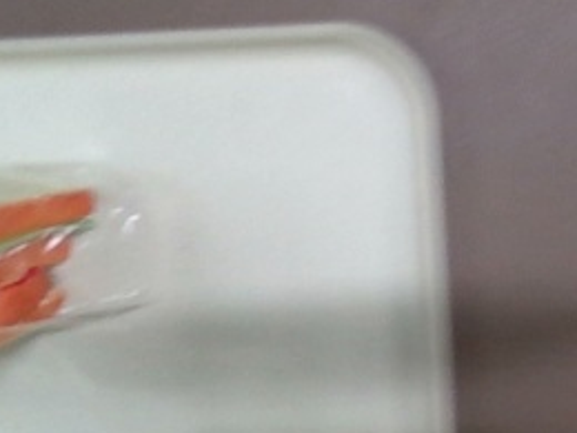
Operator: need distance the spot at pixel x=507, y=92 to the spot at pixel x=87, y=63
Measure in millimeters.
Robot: 153 millimeters.
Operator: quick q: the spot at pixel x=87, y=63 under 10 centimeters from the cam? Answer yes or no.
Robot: No.
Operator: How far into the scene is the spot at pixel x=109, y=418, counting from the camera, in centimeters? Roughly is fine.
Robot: 33 centimeters.
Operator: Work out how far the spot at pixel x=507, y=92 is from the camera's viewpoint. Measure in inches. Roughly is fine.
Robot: 12 inches.
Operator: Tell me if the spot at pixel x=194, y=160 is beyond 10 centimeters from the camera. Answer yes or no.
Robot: Yes.
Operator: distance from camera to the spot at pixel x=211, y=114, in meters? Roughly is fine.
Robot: 0.32 meters.
